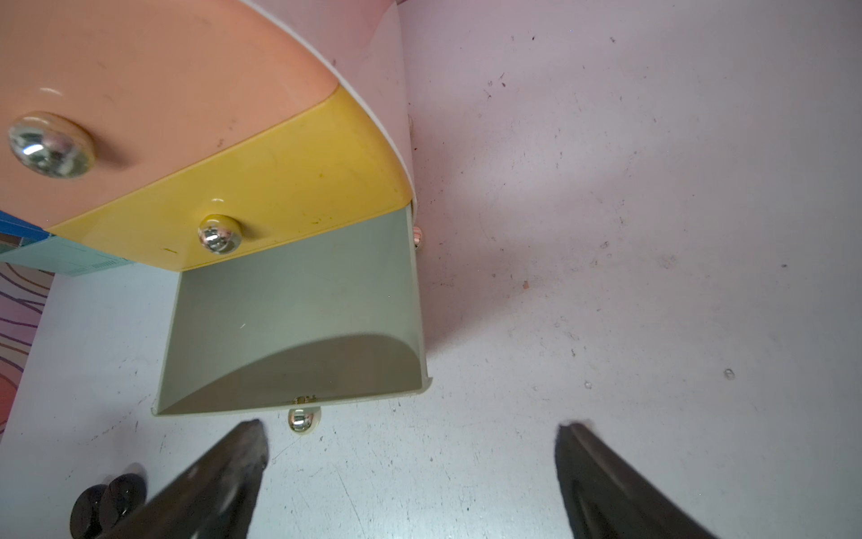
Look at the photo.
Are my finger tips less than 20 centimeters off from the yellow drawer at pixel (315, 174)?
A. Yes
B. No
A
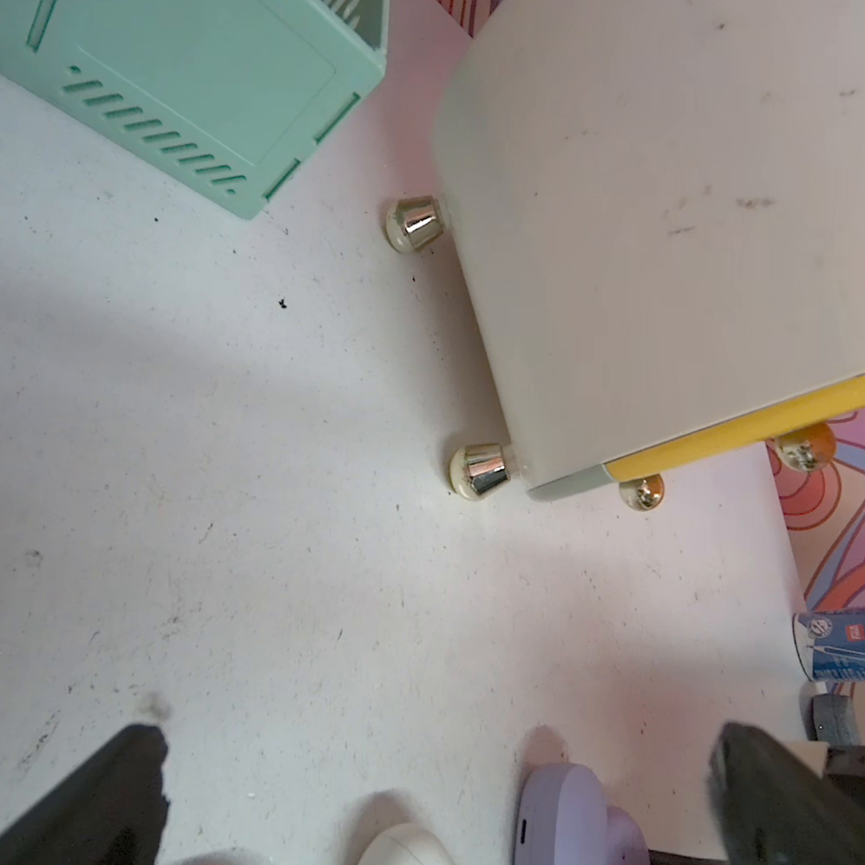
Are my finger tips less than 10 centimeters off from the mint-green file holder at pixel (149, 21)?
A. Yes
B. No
B
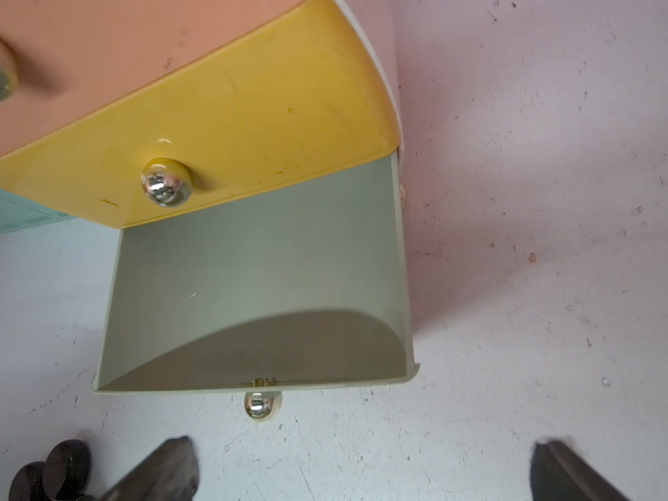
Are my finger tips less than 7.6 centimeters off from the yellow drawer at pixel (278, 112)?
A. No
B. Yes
A
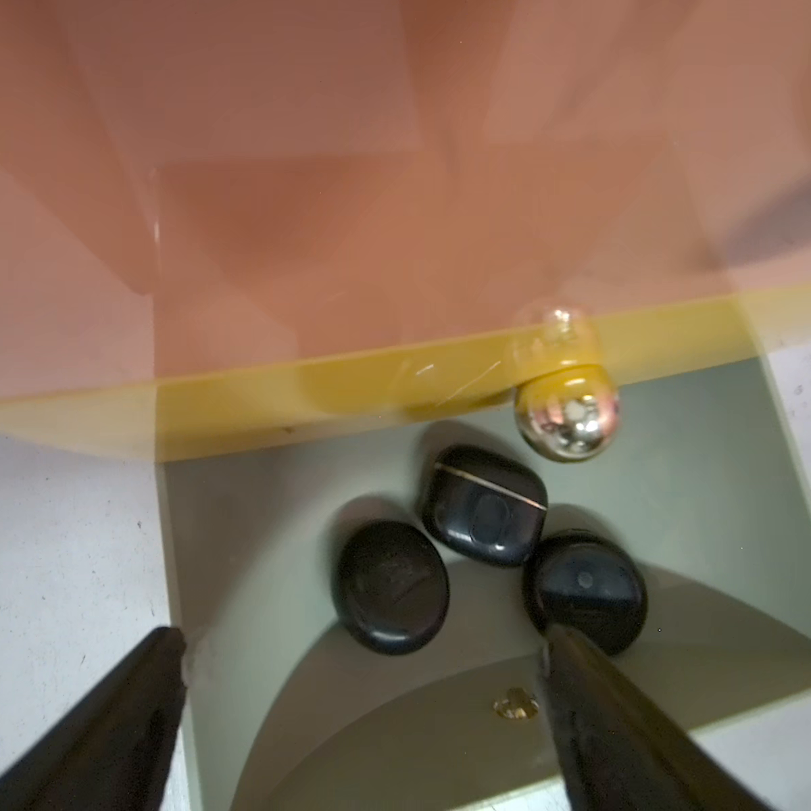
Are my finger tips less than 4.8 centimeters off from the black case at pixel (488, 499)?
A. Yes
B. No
B
